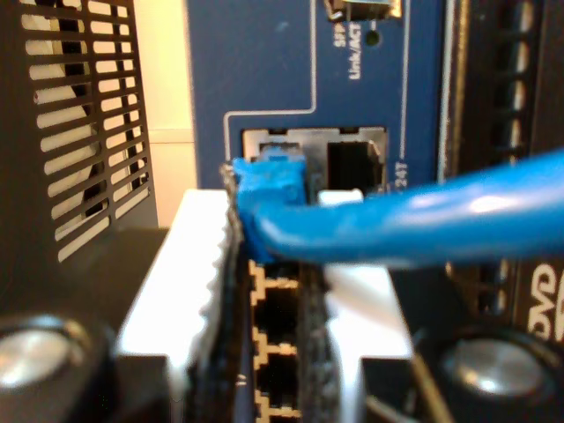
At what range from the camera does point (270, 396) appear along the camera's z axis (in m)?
0.122

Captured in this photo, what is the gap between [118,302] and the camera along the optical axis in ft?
0.240

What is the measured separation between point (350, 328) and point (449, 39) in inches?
2.04

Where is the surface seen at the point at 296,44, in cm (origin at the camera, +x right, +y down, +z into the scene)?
(0.1, -3.0, 9.6)

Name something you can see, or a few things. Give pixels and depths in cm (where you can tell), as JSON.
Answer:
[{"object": "dark blue switch", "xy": [256, 62], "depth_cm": 9.8}, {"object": "blue plug", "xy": [269, 176]}, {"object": "bright blue cable", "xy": [423, 225]}]

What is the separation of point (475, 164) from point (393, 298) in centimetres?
2.8

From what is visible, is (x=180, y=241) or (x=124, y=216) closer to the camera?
(x=180, y=241)

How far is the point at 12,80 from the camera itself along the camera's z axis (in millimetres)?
310

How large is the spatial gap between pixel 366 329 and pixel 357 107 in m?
0.045

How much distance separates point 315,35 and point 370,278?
44mm

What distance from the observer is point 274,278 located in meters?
0.112

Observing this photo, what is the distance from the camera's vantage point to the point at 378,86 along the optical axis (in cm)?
9.7

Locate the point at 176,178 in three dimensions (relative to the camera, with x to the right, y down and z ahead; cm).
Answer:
(-44.5, -12.3, 213.7)

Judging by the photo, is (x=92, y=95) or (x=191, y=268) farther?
(x=92, y=95)

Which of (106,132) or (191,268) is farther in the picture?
(106,132)

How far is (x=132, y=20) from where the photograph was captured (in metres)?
0.495

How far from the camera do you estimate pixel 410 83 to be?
3.78 inches

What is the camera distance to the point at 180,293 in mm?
75
